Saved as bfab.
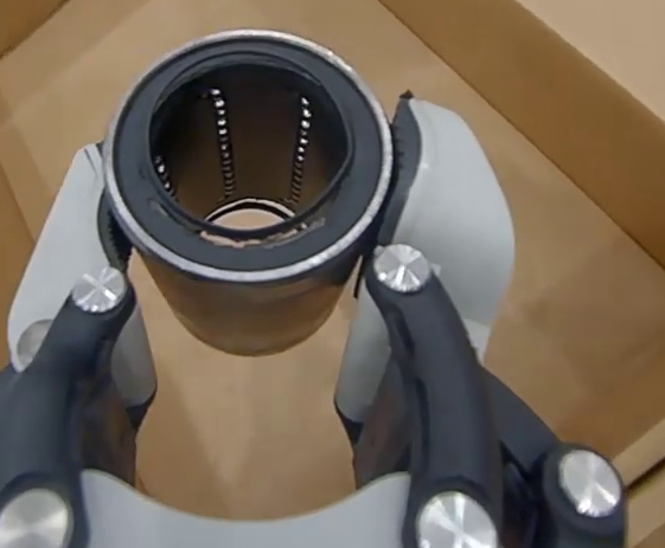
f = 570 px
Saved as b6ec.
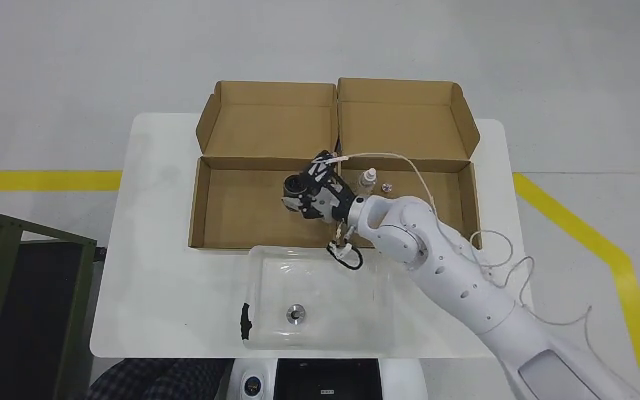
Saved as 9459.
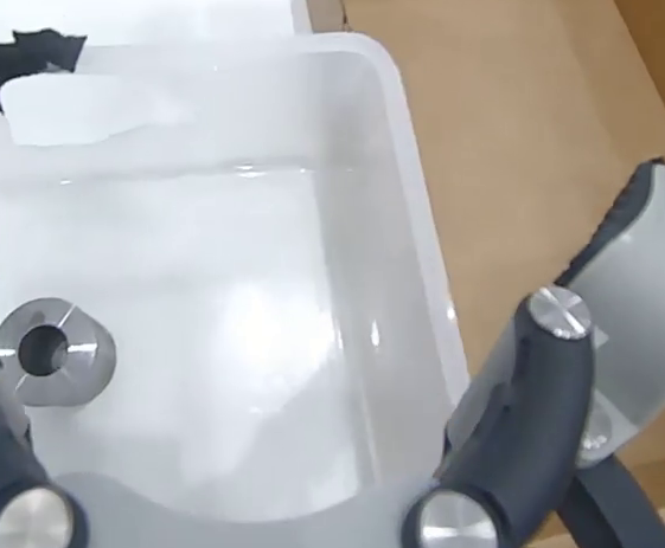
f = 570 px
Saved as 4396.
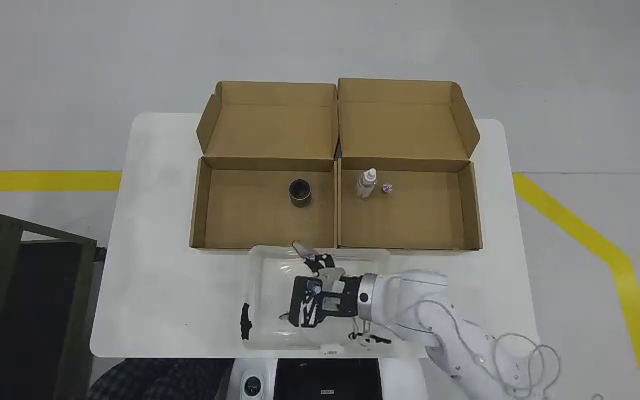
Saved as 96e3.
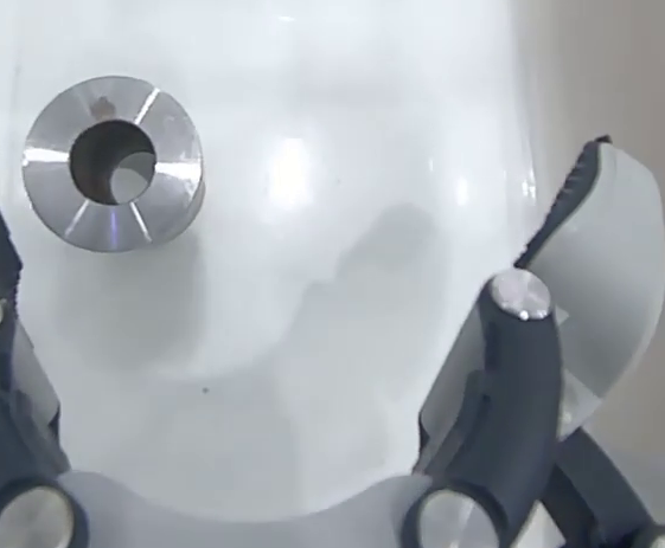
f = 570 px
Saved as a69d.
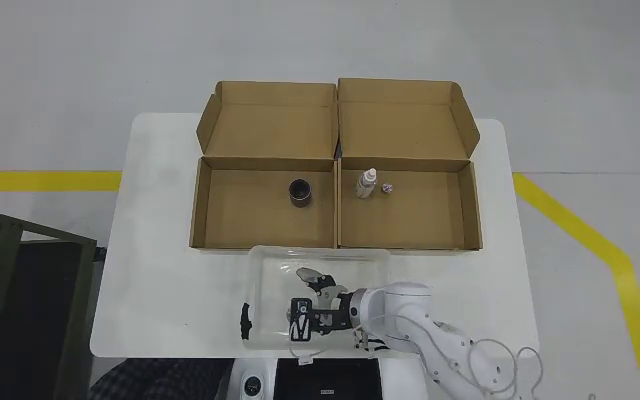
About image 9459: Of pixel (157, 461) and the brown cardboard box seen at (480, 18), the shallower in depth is pixel (157, 461).
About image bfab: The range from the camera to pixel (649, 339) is 20.5 centimeters.
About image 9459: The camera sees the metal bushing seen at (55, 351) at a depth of 21.1 centimeters.
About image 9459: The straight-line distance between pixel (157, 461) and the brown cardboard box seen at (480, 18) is 29.3 centimeters.
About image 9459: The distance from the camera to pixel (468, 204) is 30.1 centimeters.
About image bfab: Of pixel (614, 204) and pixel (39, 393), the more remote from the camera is pixel (614, 204).
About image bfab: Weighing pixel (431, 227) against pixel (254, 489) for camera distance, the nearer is pixel (431, 227).
